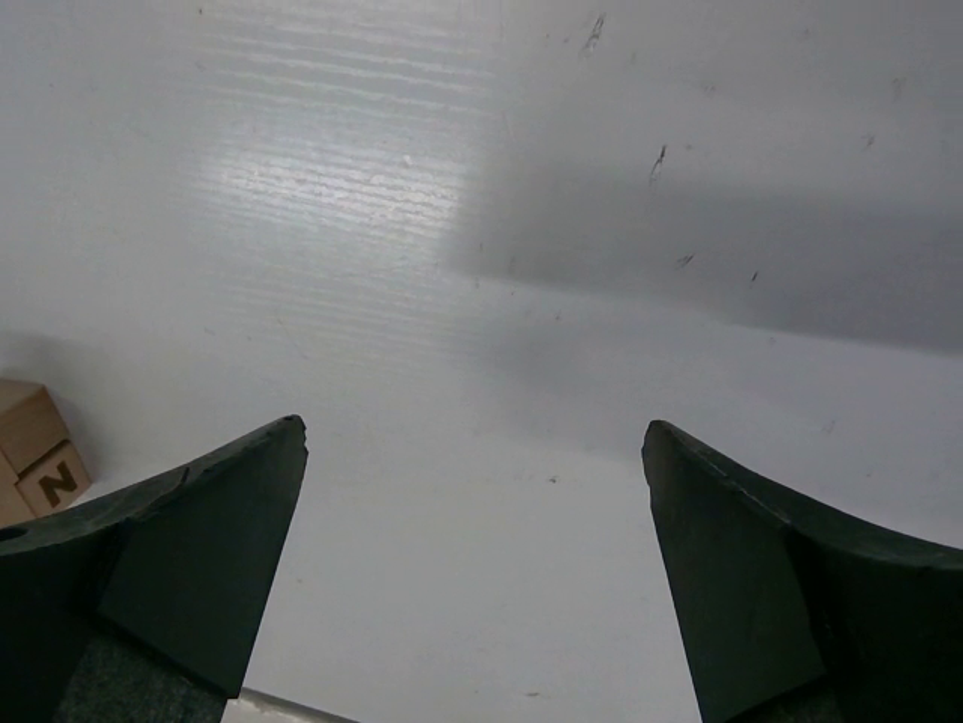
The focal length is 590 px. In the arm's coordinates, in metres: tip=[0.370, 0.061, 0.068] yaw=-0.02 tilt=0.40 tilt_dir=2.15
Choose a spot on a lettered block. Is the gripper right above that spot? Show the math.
Lettered block: pixel (57, 481)
Going straight down, the gripper lands at: (517, 328)
Gap right in the image ≈ -0.223 m
Gap up in the image ≈ -0.102 m
Image right, in the arm's axes = (cos(yaw), sin(yaw)) = (cos(-0.02), sin(-0.02)) = (1.000, -0.020)
Image up, in the arm's axes = (-sin(yaw), cos(yaw)) = (0.020, 1.000)
Move = gap right × image right + gap up × image up = -0.223 × (1.000, -0.020) + (-0.102) × (0.020, 1.000) = (-0.225, -0.098) m
New position = tip + move = (0.370, 0.061) + (-0.225, -0.098) = (0.145, -0.037) m
Distance to move = √((-0.225)² + (-0.098)²) = 0.245 m
Lined up (within 0.02 m)? 0.245 ≥ 0.02, so no
